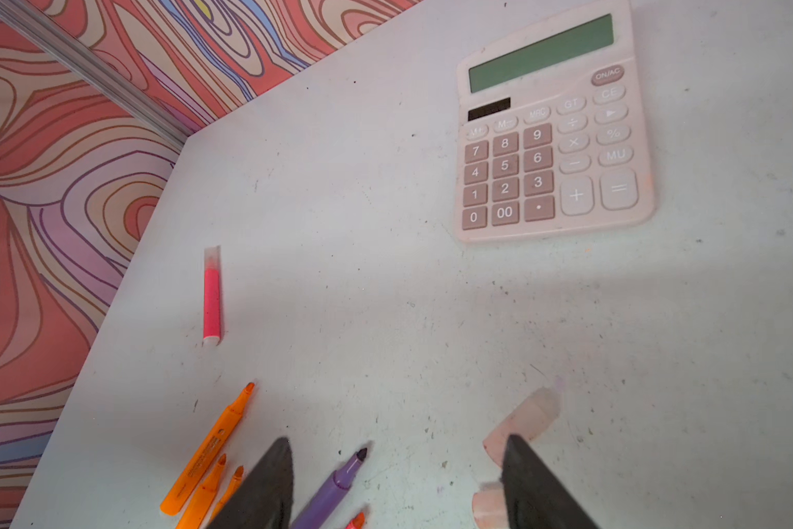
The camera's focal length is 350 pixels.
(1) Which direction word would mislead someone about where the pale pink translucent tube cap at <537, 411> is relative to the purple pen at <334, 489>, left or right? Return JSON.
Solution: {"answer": "left"}
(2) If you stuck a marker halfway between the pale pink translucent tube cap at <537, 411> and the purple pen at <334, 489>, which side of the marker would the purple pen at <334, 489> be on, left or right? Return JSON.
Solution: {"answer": "left"}
